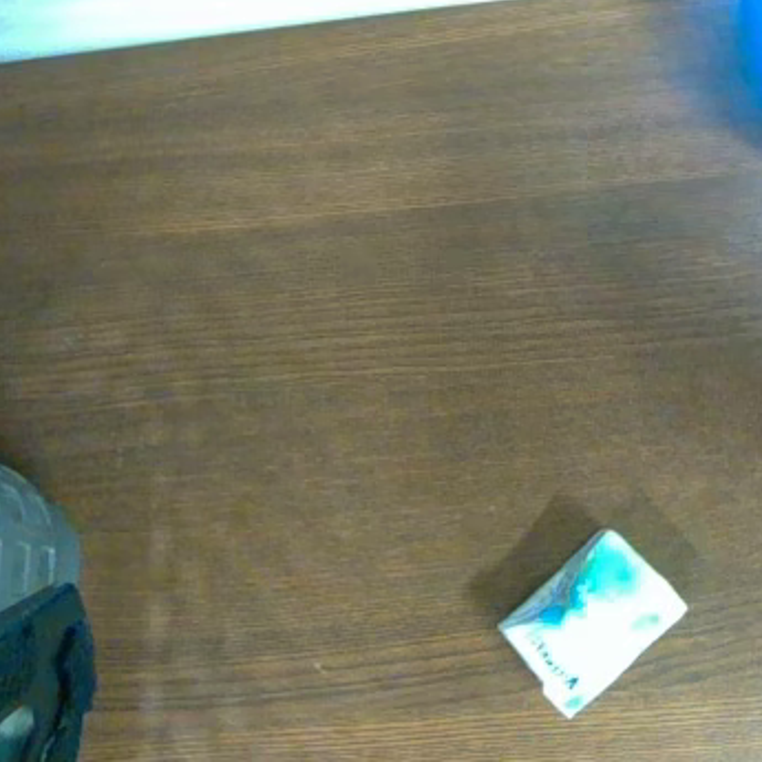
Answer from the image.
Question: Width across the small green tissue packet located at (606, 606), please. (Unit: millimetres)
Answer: The small green tissue packet located at (606, 606): about 52 mm.

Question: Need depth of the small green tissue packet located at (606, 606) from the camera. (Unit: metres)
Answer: Roughly 0.334 m from the viewpoint.

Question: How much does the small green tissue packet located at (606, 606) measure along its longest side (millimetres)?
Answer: 74 mm, roughly.

